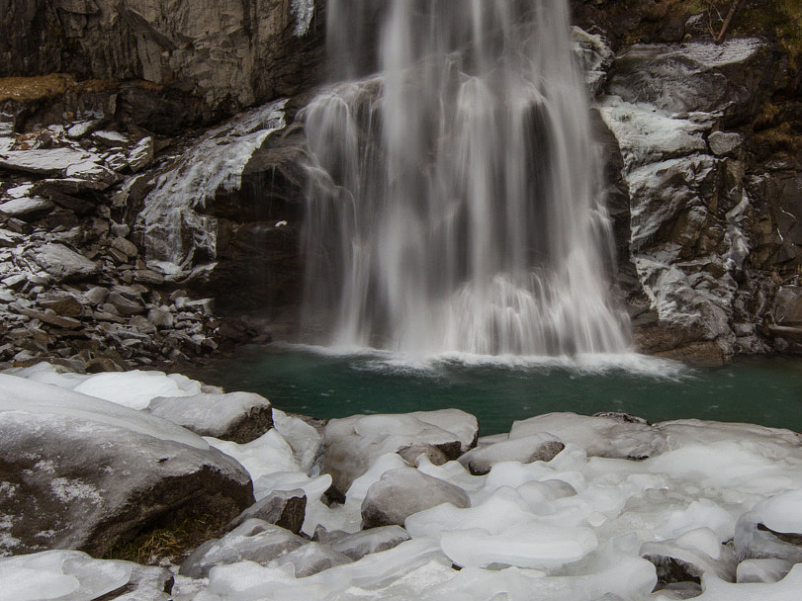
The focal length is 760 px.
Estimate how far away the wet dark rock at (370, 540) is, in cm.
356.2
